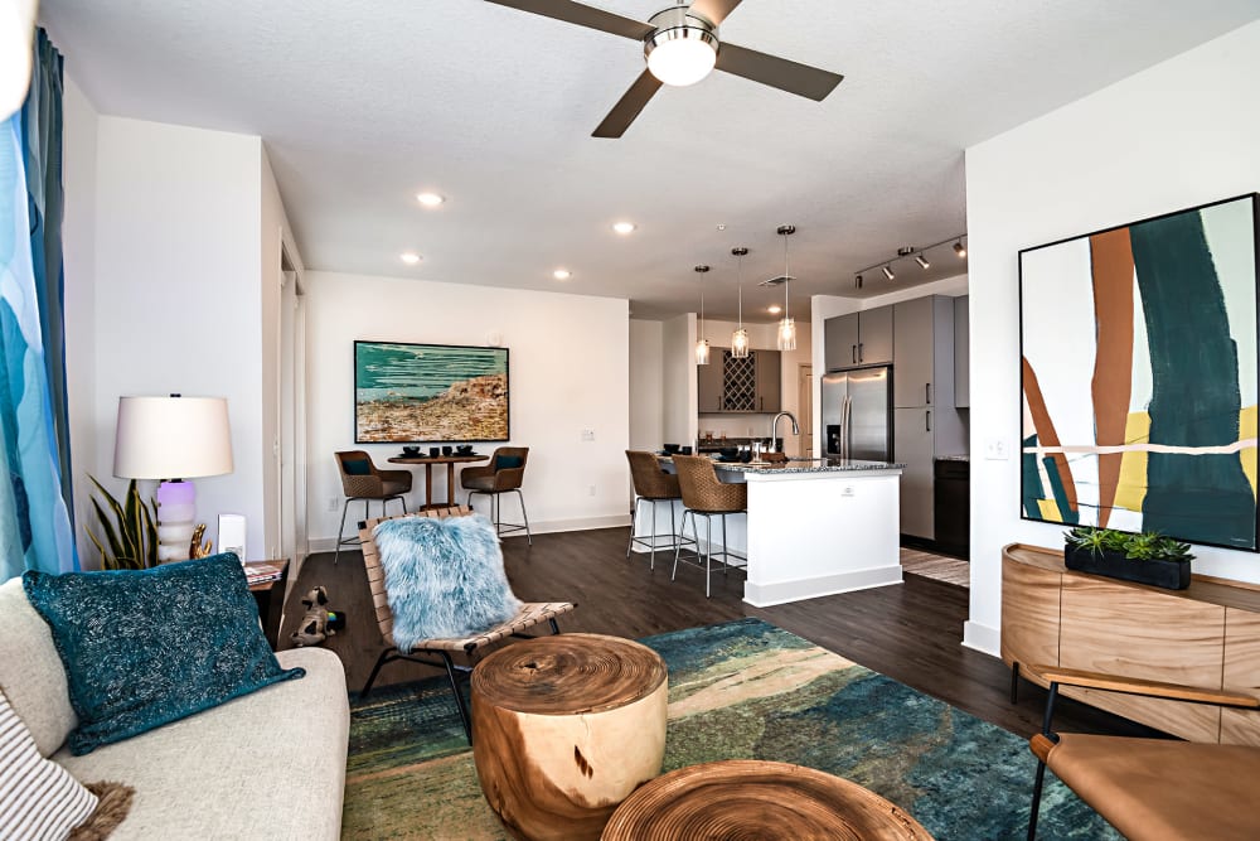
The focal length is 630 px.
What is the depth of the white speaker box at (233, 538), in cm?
257.0
